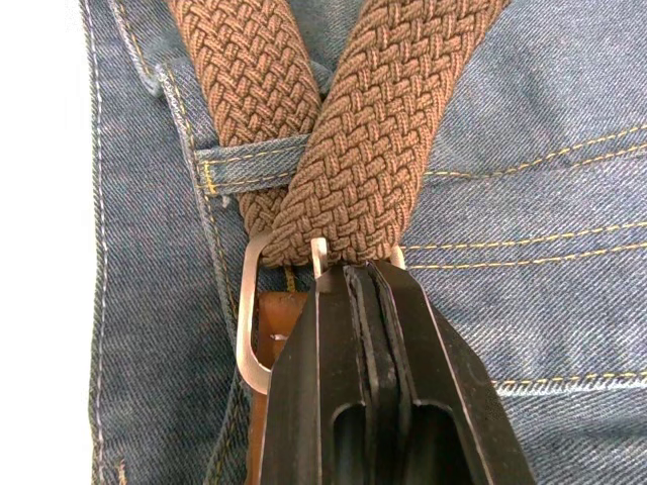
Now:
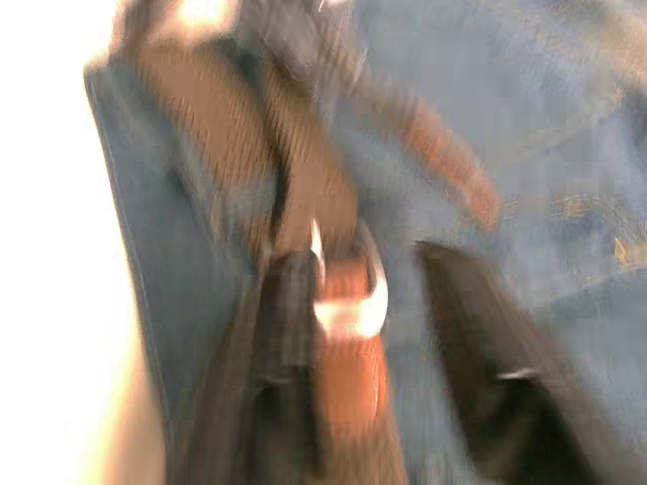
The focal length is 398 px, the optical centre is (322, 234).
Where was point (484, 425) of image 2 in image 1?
on the gripper
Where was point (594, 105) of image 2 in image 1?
out of view
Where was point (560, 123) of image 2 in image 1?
out of view
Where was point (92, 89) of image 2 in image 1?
out of view
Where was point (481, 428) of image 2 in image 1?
on the gripper
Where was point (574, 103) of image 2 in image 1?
out of view
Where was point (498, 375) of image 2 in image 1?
on the gripper
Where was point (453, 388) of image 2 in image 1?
on the gripper
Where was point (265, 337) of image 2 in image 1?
on the gripper
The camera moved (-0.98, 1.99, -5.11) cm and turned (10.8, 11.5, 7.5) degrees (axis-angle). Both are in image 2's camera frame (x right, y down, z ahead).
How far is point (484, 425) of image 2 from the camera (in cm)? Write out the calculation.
In image 1: it moves with the camera, so can't triangulate
Depth by eye ≈ 6.3 cm
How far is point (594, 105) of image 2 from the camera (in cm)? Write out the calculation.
In image 1: out of view, so can't triangulate
Depth by eye ≈ 19.7 cm
